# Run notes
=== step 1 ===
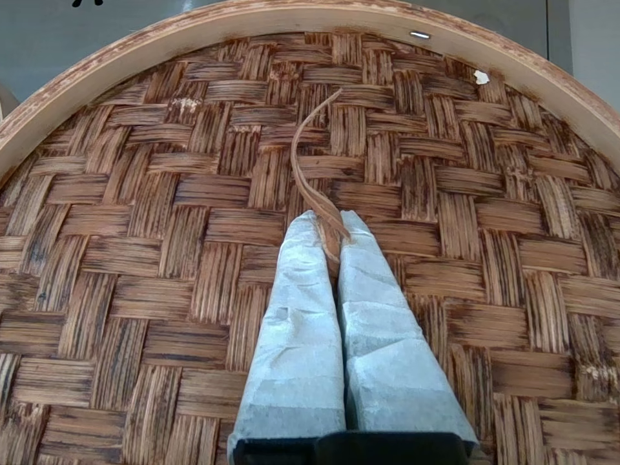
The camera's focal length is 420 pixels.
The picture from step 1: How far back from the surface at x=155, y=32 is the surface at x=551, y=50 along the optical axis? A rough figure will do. by 24 centimeters
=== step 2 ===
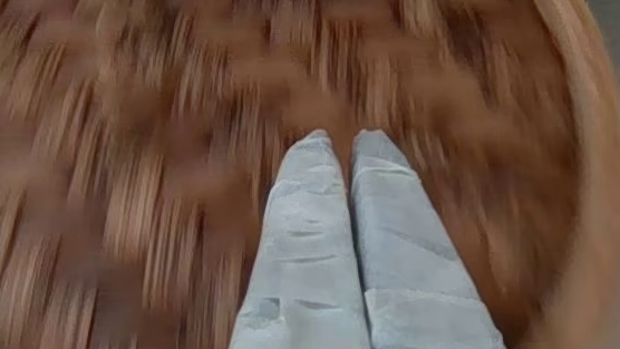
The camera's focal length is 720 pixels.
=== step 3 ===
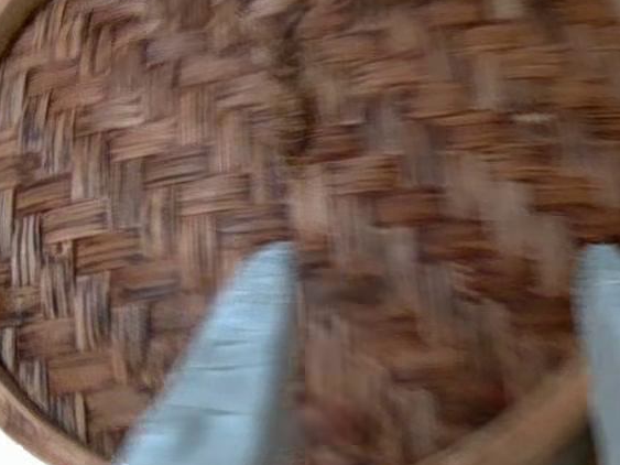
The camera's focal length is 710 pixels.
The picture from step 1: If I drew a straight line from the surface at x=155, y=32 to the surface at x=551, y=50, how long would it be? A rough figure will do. Straight line: 39 centimeters.
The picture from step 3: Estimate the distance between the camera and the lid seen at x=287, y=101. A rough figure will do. Its depth is about 27 centimeters.
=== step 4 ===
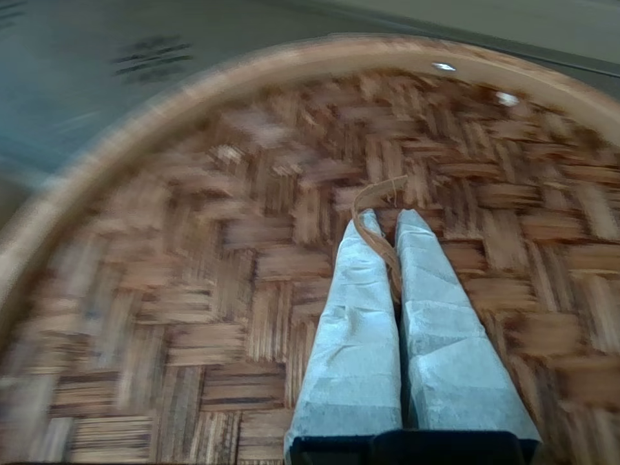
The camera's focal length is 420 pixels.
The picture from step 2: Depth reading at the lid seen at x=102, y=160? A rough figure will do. 20 centimeters.
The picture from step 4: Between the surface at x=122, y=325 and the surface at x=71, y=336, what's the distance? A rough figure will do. Best guess: 2 centimeters.
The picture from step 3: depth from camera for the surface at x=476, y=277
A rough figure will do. It's 23 centimeters away.
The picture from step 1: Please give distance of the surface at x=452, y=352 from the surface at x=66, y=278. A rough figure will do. 13 centimeters
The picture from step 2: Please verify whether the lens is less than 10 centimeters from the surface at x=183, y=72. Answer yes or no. No.
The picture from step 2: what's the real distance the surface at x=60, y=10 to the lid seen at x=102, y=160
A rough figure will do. I'd say 6 centimeters.
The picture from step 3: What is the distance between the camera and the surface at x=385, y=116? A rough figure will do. About 25 centimeters from the camera.
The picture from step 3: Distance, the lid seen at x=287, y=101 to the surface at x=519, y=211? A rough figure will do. About 9 centimeters apart.
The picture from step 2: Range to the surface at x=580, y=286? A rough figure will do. It's about 18 centimeters away.
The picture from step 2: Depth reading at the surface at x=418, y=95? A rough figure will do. Depth: 20 centimeters.
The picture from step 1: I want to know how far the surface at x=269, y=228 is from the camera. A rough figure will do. About 15 centimeters.
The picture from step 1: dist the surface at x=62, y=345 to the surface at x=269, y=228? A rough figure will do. My estimate is 8 centimeters.
